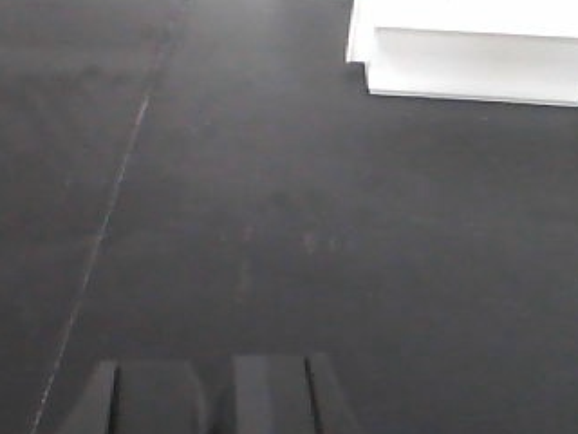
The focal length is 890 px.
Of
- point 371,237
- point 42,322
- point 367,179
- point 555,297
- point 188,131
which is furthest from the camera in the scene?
point 188,131

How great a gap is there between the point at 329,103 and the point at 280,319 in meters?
0.21

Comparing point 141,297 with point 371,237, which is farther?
point 371,237

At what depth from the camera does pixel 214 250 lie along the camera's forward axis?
40.7 centimetres

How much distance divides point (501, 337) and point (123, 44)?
0.35m

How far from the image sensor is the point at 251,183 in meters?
0.46

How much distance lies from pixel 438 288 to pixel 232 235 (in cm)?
9.6

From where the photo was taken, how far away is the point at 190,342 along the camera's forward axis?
353 mm

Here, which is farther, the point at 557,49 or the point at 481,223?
the point at 557,49

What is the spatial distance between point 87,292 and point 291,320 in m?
0.09

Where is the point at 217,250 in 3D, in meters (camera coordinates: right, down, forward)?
(-0.033, 0.015, 0.407)

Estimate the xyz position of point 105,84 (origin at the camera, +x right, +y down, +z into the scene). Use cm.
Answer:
(-11.5, -8.3, 54.7)

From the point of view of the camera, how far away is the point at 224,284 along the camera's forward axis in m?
0.39

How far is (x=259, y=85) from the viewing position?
56.0 cm

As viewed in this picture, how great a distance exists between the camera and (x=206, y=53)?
1.968ft

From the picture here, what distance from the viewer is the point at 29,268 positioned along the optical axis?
0.38m

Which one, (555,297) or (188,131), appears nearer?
(555,297)

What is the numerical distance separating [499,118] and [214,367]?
27.7 centimetres

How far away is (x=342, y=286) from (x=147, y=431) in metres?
0.30

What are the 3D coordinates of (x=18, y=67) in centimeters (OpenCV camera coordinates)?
(-17.4, -9.6, 55.9)

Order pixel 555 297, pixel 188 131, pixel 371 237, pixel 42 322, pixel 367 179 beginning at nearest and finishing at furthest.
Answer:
pixel 42 322
pixel 555 297
pixel 371 237
pixel 367 179
pixel 188 131

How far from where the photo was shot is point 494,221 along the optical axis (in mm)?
447

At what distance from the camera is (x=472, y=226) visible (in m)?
0.44
